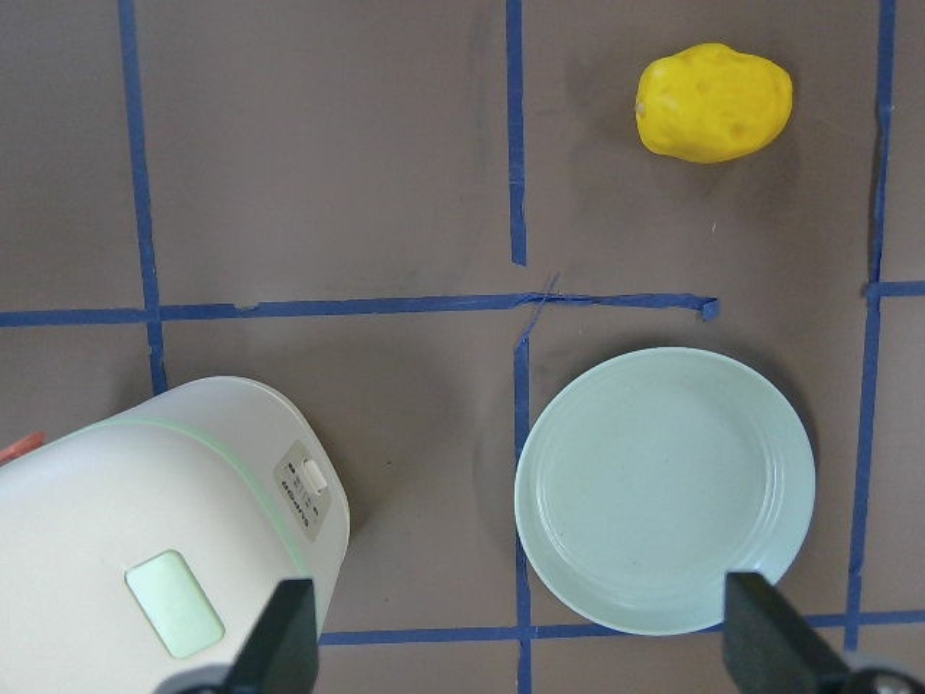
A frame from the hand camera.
tool tip to the small white button near x=312, y=474 along axis - 0.225 metres
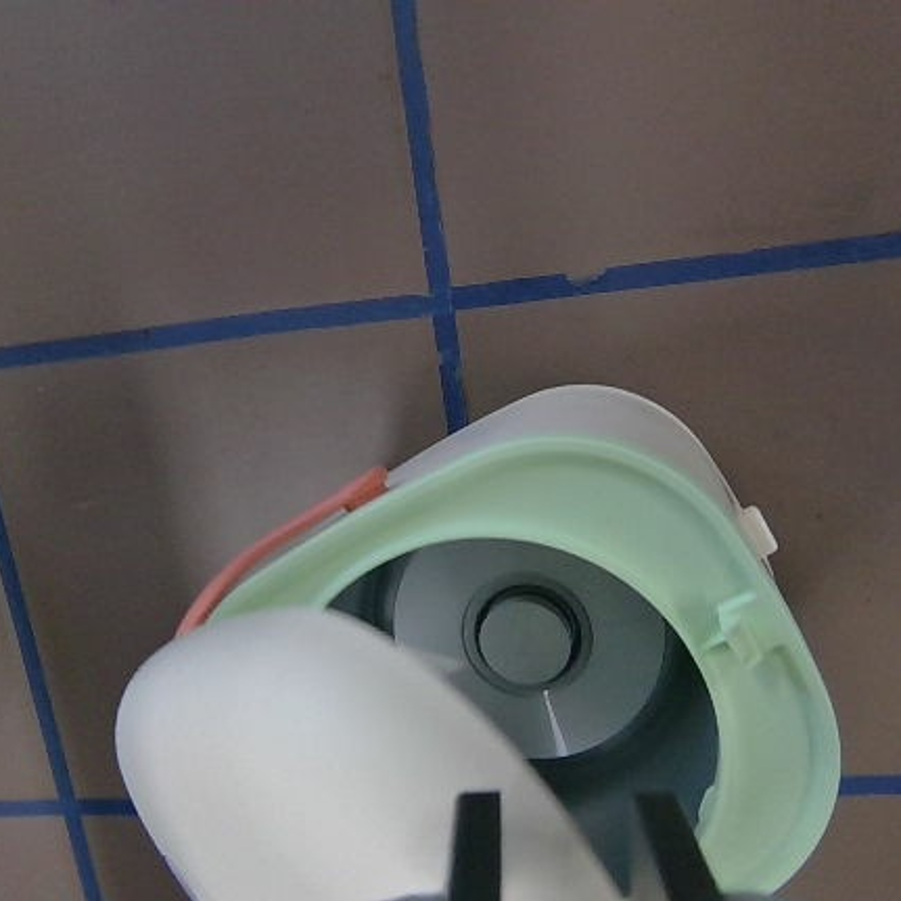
tool tip to the grey inner pot near x=532, y=638 along axis - 0.221 metres
